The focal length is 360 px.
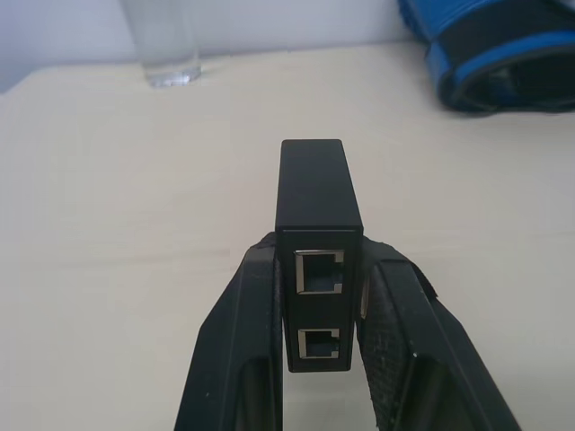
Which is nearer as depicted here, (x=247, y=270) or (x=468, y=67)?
(x=247, y=270)

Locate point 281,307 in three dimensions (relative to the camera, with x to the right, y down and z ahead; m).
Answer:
(-0.002, 0.018, 0.072)

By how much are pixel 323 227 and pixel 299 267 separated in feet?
0.037

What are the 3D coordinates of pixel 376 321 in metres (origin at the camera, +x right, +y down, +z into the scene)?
(0.017, 0.021, 0.071)

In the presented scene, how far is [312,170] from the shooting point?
98 millimetres

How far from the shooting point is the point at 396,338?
0.062 m

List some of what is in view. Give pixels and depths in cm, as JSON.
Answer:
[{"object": "small black box", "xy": [313, 201], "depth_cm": 8.5}]

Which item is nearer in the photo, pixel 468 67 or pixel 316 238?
pixel 316 238

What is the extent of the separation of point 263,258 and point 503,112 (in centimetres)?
35.5

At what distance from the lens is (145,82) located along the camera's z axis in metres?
0.466

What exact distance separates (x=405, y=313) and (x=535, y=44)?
0.333 m

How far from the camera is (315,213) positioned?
0.265ft

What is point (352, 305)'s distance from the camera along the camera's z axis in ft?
0.285

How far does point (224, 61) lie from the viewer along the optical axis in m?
0.501

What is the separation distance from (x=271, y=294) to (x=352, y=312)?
0.093 ft

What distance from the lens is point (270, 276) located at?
0.073 meters

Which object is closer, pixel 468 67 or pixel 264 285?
pixel 264 285

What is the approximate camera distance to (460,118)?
1.106 ft
